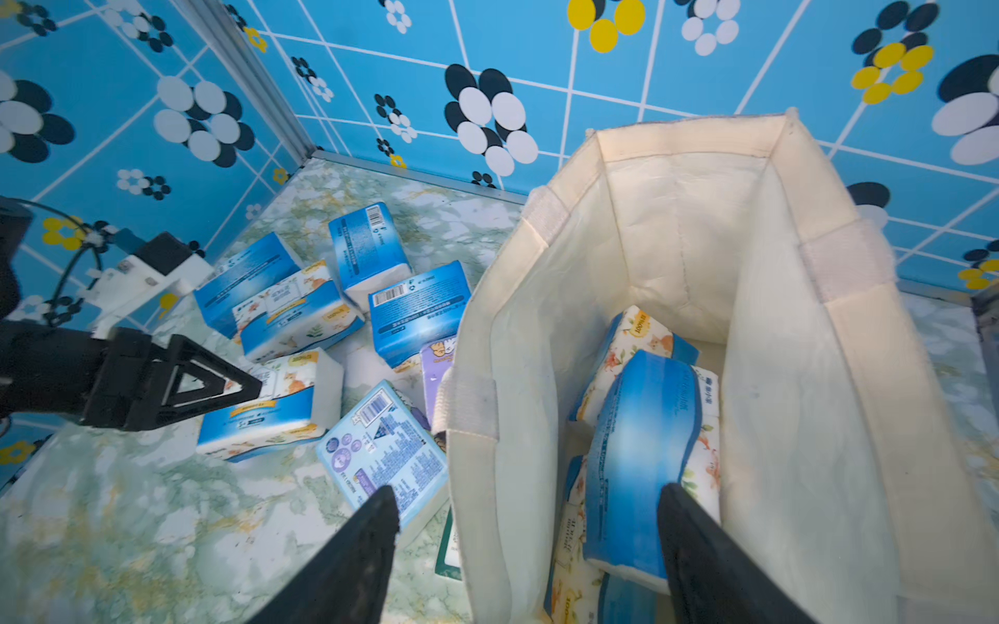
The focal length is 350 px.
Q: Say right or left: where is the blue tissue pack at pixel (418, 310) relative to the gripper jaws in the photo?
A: left
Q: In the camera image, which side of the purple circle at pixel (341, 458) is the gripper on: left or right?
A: right
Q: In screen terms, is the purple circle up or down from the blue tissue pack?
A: down
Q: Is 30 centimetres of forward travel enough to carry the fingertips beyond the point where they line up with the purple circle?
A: yes
